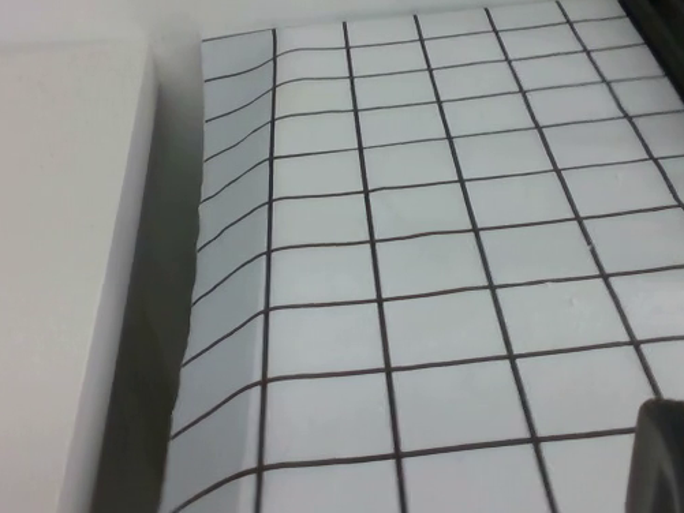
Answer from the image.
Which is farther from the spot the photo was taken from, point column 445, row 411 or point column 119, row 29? point column 119, row 29
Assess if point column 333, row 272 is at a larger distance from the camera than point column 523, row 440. yes
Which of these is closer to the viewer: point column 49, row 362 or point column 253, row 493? point column 253, row 493
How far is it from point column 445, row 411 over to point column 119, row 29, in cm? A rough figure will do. 43
